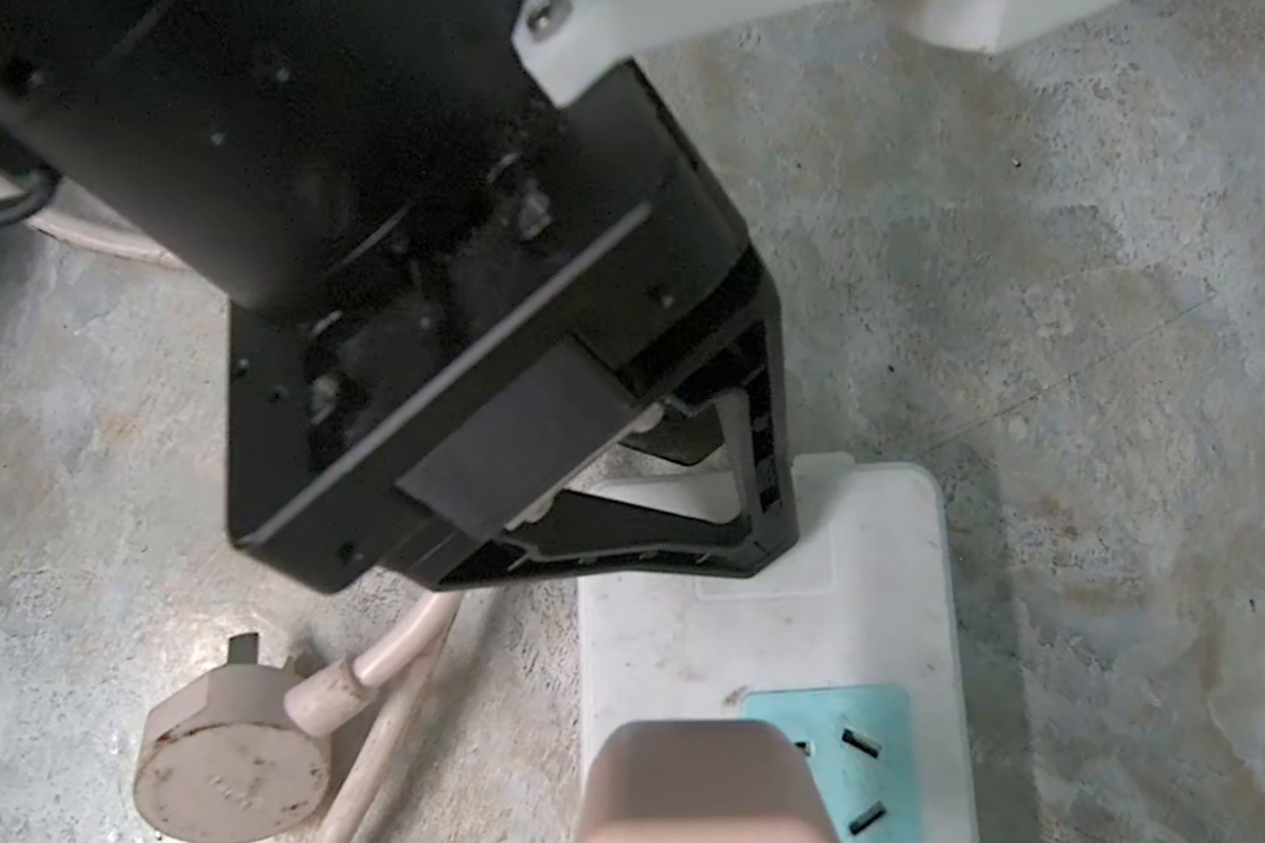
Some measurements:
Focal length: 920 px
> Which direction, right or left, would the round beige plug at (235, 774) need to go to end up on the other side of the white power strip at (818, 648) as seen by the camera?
right
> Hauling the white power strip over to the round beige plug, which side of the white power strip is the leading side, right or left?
left
